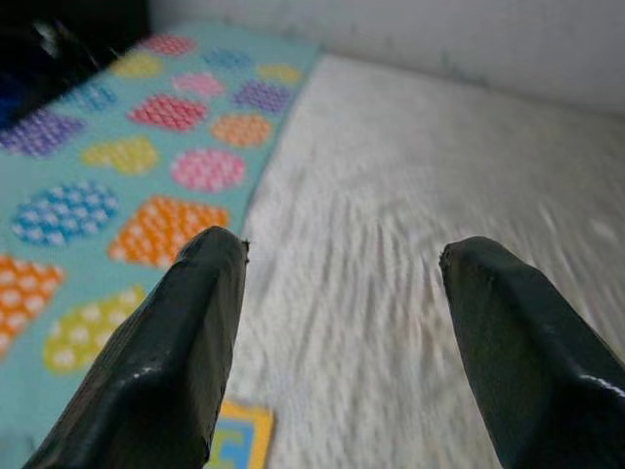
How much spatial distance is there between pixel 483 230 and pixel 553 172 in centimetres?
34.3

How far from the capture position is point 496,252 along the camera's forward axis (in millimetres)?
87

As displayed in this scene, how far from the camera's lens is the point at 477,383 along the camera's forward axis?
0.08 meters

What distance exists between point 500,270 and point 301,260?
506mm

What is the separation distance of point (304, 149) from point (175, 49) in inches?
21.38

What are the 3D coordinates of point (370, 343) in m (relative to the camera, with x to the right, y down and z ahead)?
(0.072, 0.138, 0.494)

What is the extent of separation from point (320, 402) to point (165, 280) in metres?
0.40

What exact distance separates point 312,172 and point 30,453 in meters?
0.56

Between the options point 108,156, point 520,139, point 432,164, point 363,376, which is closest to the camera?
point 363,376

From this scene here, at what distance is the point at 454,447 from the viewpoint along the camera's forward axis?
415 mm

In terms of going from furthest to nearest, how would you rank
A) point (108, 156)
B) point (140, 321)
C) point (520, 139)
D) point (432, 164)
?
1. point (520, 139)
2. point (432, 164)
3. point (108, 156)
4. point (140, 321)

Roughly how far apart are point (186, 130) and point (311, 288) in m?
0.44

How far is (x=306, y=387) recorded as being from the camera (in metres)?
0.44

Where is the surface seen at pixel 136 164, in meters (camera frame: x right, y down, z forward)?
(-0.301, -0.115, 0.682)

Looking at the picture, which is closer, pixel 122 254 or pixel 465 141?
pixel 122 254

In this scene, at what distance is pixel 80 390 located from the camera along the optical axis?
0.188 ft

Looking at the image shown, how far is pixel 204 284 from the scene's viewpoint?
0.07 meters

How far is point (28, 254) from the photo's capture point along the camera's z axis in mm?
512

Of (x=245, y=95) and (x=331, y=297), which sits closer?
(x=331, y=297)

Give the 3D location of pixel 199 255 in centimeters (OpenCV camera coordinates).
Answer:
(-2.2, 0.5, 7.7)

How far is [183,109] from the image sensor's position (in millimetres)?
844

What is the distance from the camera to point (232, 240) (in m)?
0.09

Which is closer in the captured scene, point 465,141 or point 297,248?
point 297,248
